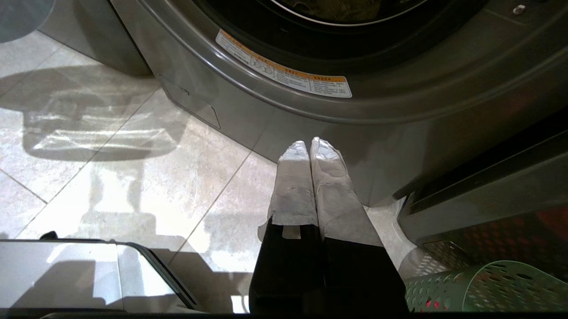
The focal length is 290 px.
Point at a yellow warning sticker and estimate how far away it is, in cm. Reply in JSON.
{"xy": [284, 71], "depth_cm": 45.0}
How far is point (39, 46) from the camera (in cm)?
86.1
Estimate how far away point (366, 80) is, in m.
0.387
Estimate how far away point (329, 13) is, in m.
0.550
